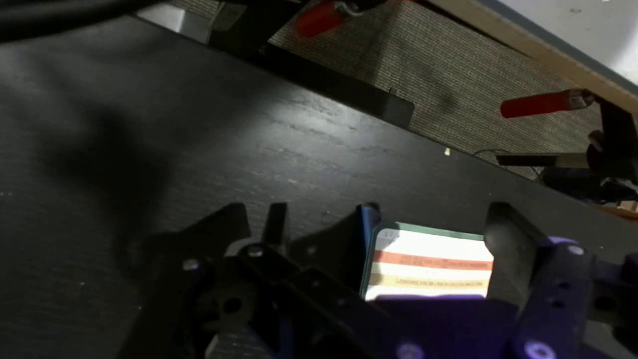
- which is nearer, the point at (200, 187) or the point at (395, 83)
Tell me briefly.
- The point at (200, 187) is closer to the camera.
- which is nearer, the point at (164, 142) or the point at (169, 24)
Tell me briefly.
- The point at (164, 142) is closer to the camera.
- which is nearer, the point at (449, 299) or the point at (449, 205)
Tell me briefly.
- The point at (449, 299) is closer to the camera.
- Is the point at (514, 314) at less than 6 centimeters from the camera? (Y/N)
- N
- Please give distance of the point at (449, 205) from the point at (514, 314). Tell me briefly.
- It comes to 14.2 centimeters.
